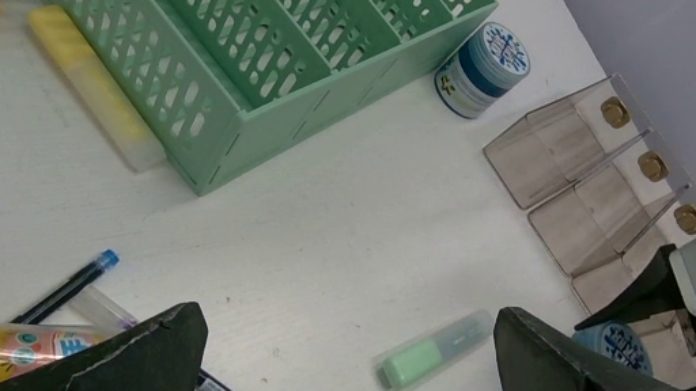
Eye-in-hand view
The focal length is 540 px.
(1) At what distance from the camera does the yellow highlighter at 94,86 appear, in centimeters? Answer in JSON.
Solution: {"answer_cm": 33.2}
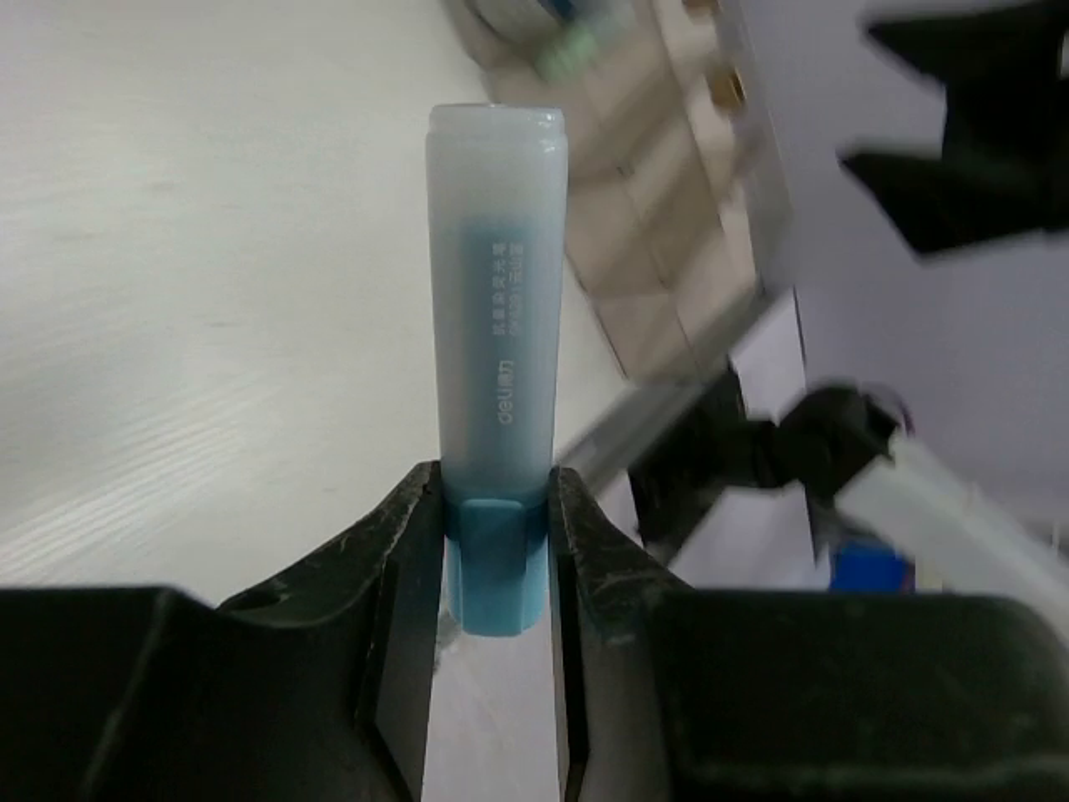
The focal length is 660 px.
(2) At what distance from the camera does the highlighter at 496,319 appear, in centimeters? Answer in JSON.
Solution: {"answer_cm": 10.8}
